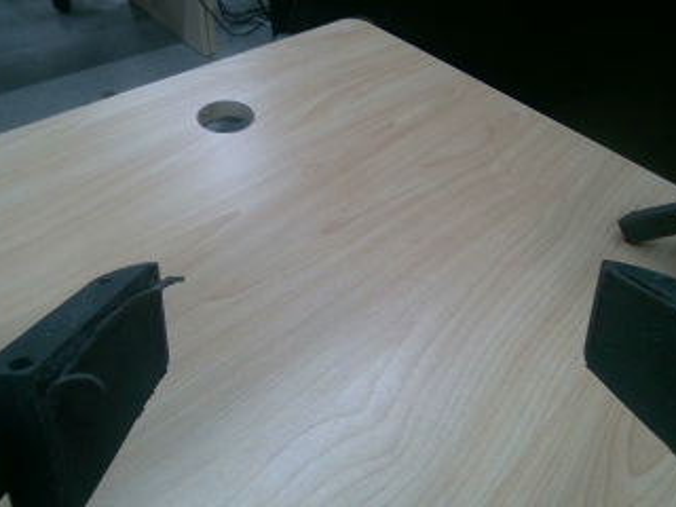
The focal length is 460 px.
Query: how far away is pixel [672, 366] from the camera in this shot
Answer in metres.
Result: Roughly 0.07 metres
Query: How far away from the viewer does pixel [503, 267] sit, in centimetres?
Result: Roughly 32 centimetres
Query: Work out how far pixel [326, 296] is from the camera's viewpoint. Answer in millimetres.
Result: Roughly 288 millimetres
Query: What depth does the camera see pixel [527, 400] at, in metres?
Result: Roughly 0.26 metres
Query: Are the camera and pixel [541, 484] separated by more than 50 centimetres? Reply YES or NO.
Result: NO
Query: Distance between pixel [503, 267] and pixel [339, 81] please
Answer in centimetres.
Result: Roughly 25 centimetres
